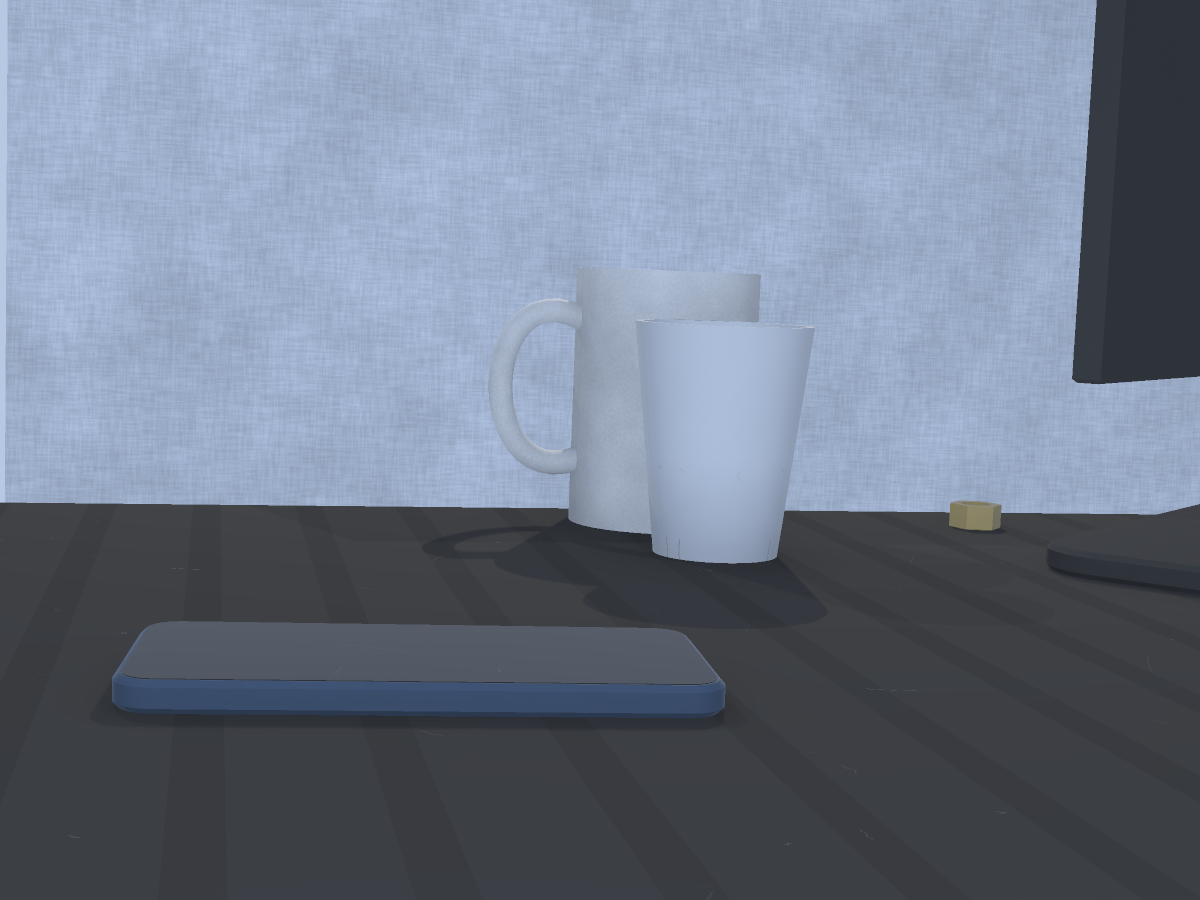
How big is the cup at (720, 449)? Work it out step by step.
True size ≈ 8.9 cm
Edge pixels: (716, 562), (725, 321)
Size in pixels = √((725 − 716)² + (562 − 321)²) = 241 px
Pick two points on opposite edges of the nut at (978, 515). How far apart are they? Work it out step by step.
True size ≈ 2.1 cm
Edge pixels: (950, 514), (1000, 516)
Size in pixels = √((1000 − 950)² + (516 − 514)²) = 50 px
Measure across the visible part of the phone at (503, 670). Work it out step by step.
True size ≈ 14.3 cm
Edge pixels: (119, 666), (716, 673)
Size in pixels = √((716 − 119)² + (673 − 666)²) = 597 px
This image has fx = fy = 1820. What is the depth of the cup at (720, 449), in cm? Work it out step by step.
Depth = focal length × true size / size in pixels = 1820 × 8.9 / 241 = 67.2 cm
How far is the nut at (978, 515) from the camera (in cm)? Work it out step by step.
Depth = focal length × true size / size in pixels = 1820 × 2.1 / 50 = 76.4 cm
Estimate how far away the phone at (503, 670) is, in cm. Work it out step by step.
Depth = focal length × true size / size in pixels = 1820 × 14.3 / 597 = 43.6 cm
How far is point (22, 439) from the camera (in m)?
1.07
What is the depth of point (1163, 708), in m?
0.46
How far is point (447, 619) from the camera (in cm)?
54.1
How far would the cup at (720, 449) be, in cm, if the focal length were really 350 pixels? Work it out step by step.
Depth = focal length × true size / size in pixels = 350 × 8.9 / 241 = 12.9 cm
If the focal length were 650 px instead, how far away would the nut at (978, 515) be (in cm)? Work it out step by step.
Depth = focal length × true size / size in pixels = 650 × 2.1 / 50 = 27.3 cm
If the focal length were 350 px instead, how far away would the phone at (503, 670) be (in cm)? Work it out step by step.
Depth = focal length × true size / size in pixels = 350 × 14.3 / 597 = 8.4 cm
